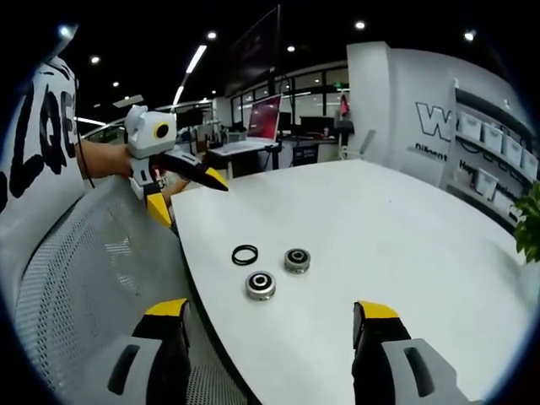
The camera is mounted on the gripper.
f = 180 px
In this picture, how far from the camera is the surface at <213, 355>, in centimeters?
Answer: 15.5 centimeters
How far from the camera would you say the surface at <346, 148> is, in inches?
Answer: 86.0 inches
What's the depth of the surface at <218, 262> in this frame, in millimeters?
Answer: 286 millimeters
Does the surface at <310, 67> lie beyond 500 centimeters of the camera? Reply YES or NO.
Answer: NO
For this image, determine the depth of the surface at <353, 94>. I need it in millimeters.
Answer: 1845 millimeters
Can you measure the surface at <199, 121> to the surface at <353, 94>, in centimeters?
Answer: 258.6 centimeters
